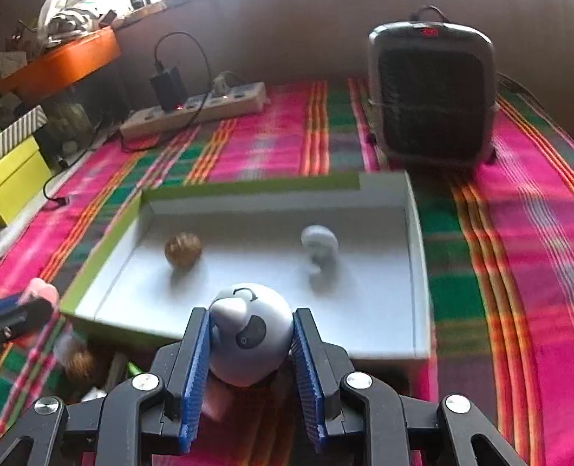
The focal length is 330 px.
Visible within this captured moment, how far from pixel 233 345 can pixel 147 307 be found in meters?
0.151

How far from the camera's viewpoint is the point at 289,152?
0.364 m

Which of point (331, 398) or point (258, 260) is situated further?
point (258, 260)

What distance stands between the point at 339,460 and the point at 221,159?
330 mm

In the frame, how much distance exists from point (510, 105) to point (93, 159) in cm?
67.6

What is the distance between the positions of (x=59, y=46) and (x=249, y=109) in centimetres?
38.0

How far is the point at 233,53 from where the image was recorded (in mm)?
561

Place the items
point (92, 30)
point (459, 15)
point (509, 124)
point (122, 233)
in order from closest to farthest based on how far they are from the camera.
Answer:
point (122, 233), point (509, 124), point (459, 15), point (92, 30)

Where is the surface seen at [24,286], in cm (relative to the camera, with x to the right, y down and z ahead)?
(-28.7, 6.0, 28.1)

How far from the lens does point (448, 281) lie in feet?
0.671

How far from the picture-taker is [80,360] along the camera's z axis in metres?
0.174

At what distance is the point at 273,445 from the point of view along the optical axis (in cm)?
15.0

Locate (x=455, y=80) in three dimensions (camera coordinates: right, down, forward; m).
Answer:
(0.140, -0.122, 0.227)

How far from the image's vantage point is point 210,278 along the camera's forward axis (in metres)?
0.243

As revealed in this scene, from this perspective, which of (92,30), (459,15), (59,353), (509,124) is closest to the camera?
(59,353)

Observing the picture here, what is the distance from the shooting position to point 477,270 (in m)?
0.205

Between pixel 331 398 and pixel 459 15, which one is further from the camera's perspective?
pixel 459 15

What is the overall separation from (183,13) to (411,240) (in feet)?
1.949

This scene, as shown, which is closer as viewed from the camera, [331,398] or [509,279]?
[331,398]

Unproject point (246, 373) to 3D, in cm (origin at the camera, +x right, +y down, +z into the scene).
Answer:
(-1.3, 5.0, 11.1)

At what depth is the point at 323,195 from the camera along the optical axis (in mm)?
265

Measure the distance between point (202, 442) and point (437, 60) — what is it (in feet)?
1.024

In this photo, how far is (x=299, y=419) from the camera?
0.521ft
